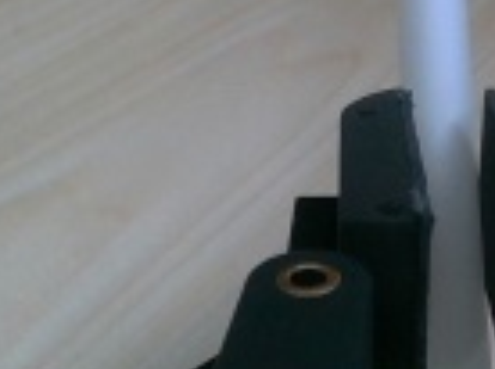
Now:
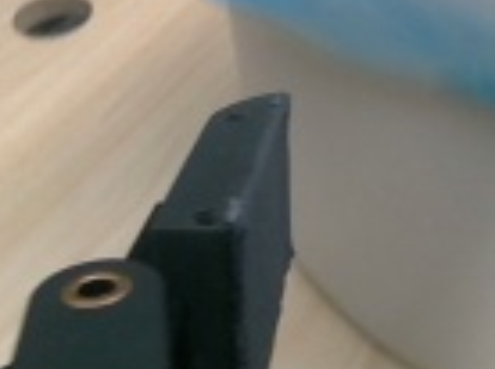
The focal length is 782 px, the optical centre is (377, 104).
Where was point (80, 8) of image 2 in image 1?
out of view
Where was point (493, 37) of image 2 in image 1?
out of view
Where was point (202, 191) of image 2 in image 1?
on the gripper
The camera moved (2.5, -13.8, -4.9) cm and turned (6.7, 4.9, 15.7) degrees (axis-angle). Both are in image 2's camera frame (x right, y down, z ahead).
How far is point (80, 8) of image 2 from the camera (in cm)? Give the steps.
Same point in image 1: out of view, so can't triangulate
Depth: about 50.4 cm
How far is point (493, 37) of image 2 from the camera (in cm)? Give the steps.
Same point in image 1: out of view, so can't triangulate
Depth: about 17.3 cm
